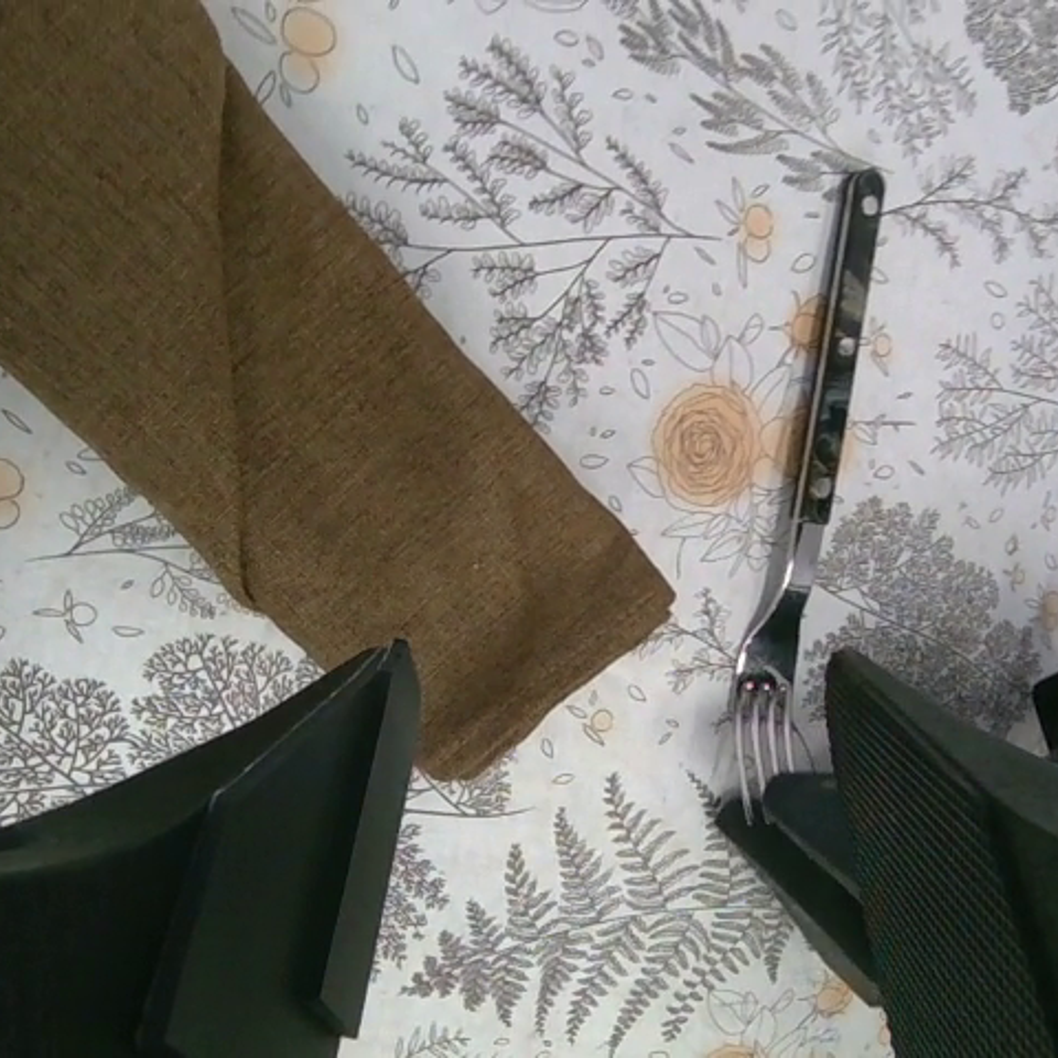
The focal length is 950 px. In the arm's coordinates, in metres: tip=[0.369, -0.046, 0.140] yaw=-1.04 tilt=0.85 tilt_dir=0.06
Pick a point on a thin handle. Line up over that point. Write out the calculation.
Thin handle: at (860, 203)
Spot straight below the gripper: (422, 556)
Gap right in the picture ≈ 0.148 m
Gap up in the picture ≈ 0.104 m
Picture right, in the arm's axes = (cos(yaw), sin(yaw)) = (cos(-1.04), sin(-1.04)) = (0.506, -0.862)
Picture up, in the arm's axes = (-sin(yaw), cos(yaw)) = (0.862, 0.506)
Move = gap right * picture right + gap up * picture up = 0.148 * (0.506, -0.862) + 0.104 * (0.862, 0.506) = (0.165, -0.075) m
New position = tip + move = (0.369, -0.046) + (0.165, -0.075) = (0.534, -0.121) m
Length of the move = sqrt(0.165^2 + (-0.075)^2) = 0.181 m
Lined up before moving (within 0.02 m)? 0.181 >= 0.02, so no
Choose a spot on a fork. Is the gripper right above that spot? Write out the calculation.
Fork: at (770, 649)
Spot straight below the gripper: (422, 556)
Gap right in the picture ≈ 0.121 m
Gap up in the picture ≈ -0.042 m
Picture right, in the arm's axes = (cos(yaw), sin(yaw)) = (cos(-1.04), sin(-1.04)) = (0.506, -0.862)
Picture up, in the arm's axes = (-sin(yaw), cos(yaw)) = (0.862, 0.506)
Move = gap right * picture right + gap up * picture up = 0.121 * (0.506, -0.862) + (-0.042) * (0.862, 0.506) = (0.025, -0.126) m
New position = tip + move = (0.369, -0.046) + (0.025, -0.126) = (0.394, -0.172) m
Length of the move = sqrt(0.025^2 + (-0.126)^2) = 0.128 m
Lined up (within 0.02 m)? 0.128 >= 0.02, so no
